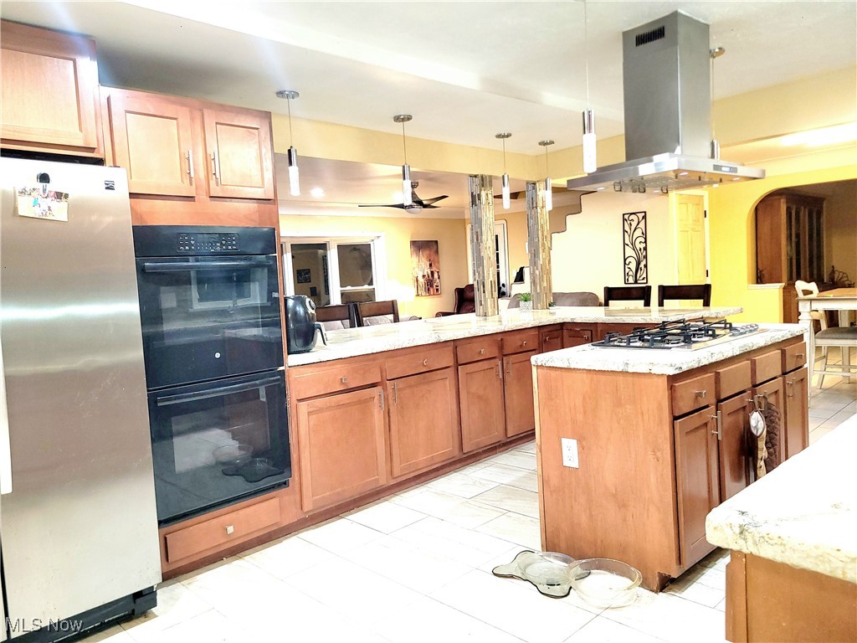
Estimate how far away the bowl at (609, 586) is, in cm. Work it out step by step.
Opposite edges: (567, 575), (641, 575)
True size ≈ 29.3 cm
Size in the image = 641 - 567 = 74 px
Focal length ≈ 640 px
Depth = focal length · true size / size in the image = 640 · 29.3 / 74 = 253.4 cm
